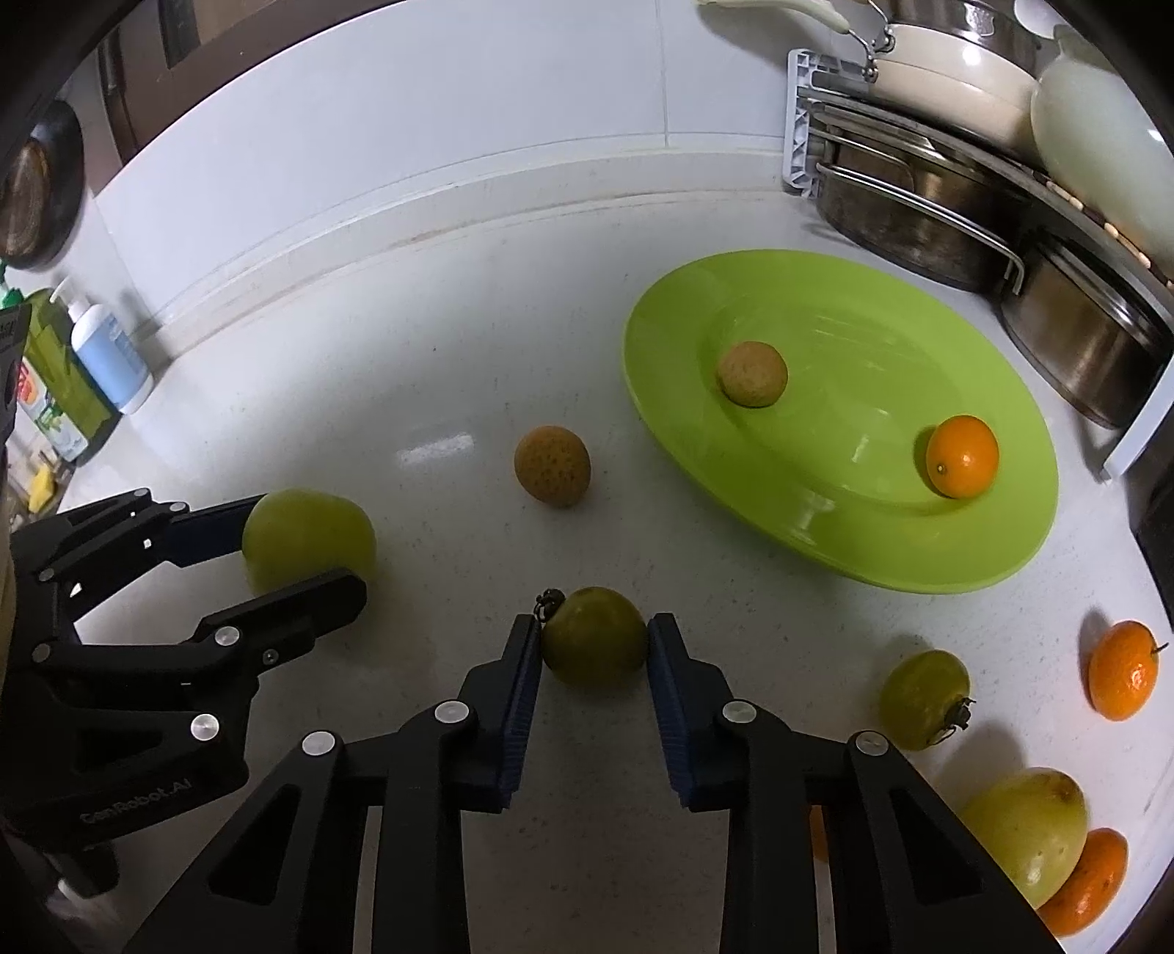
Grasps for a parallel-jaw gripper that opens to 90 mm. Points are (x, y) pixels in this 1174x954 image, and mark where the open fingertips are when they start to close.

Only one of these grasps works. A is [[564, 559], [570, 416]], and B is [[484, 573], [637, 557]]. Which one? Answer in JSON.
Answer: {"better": "A", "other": "misses"}

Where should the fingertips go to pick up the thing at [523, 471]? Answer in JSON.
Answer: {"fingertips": [[493, 497], [619, 463]]}

